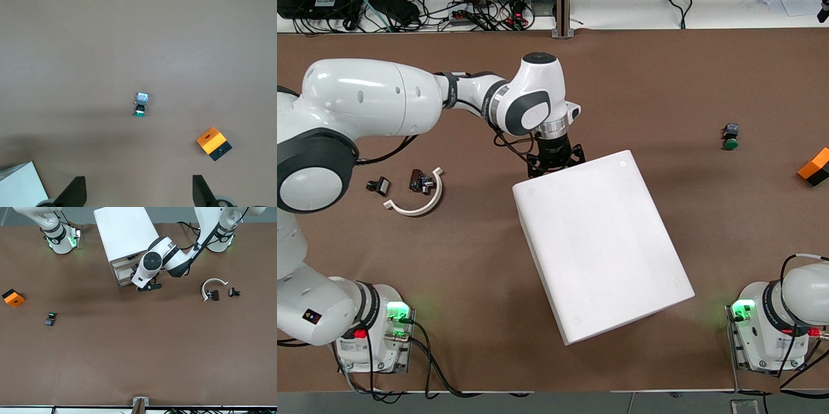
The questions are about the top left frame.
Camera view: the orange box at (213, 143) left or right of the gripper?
right
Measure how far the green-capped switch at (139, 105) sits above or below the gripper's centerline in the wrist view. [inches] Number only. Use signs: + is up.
1.4
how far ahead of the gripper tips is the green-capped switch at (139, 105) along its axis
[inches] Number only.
17.1
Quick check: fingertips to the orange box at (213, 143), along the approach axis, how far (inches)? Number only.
15.0
